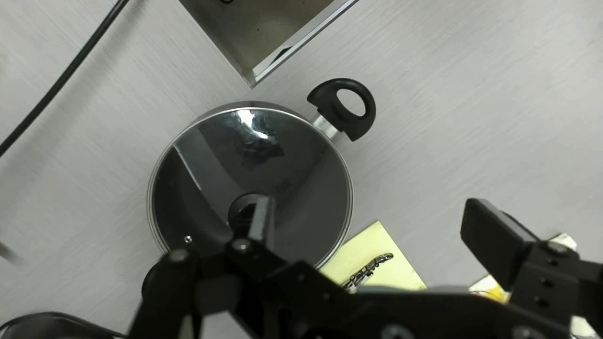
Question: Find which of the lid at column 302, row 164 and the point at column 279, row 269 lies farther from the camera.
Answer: The lid at column 302, row 164.

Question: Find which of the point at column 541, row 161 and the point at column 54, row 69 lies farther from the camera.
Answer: The point at column 541, row 161.

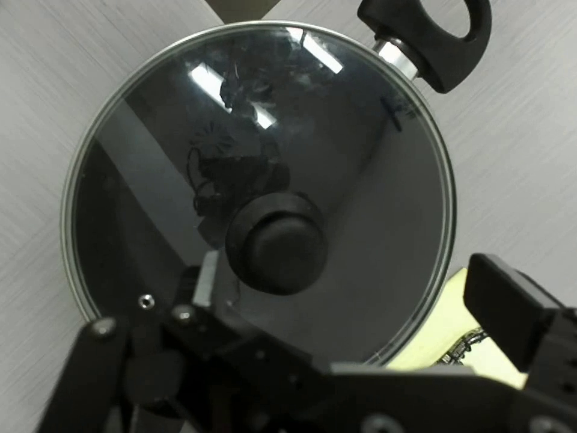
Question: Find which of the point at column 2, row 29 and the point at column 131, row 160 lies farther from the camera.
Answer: The point at column 2, row 29.

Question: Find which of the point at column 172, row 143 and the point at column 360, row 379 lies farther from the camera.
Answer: The point at column 172, row 143.

